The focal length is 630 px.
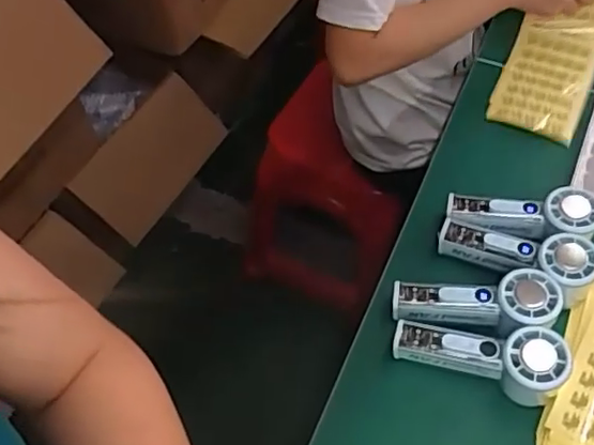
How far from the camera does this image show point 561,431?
54.0 centimetres

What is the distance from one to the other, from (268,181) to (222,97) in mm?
442

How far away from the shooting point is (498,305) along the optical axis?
1.932ft

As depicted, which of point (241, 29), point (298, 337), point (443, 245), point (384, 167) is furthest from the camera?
point (241, 29)

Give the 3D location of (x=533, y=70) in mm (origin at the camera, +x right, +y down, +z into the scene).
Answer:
(309, -199, 811)

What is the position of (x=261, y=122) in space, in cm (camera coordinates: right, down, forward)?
(-9.1, -25.9, 164.9)

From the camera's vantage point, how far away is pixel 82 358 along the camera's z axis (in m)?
0.313

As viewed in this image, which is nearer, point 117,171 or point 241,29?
point 117,171

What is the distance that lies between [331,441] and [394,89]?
50.3 centimetres

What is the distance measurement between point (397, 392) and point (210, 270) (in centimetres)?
90.8

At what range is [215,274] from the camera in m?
1.435

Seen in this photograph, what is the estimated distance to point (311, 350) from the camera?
1.178 m

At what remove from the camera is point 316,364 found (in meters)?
1.160

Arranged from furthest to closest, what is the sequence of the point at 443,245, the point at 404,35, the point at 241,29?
1. the point at 241,29
2. the point at 404,35
3. the point at 443,245

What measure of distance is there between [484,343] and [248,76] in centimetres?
111.2

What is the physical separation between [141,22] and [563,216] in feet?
2.736

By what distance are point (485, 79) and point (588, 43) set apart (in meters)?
0.134

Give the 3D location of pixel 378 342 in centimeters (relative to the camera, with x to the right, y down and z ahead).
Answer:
(7.9, 11.7, 61.2)

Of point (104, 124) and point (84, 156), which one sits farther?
point (104, 124)

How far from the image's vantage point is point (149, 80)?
143.7cm

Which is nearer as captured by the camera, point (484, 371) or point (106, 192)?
point (484, 371)

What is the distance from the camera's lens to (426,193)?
705 millimetres

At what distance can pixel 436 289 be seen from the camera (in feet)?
1.980
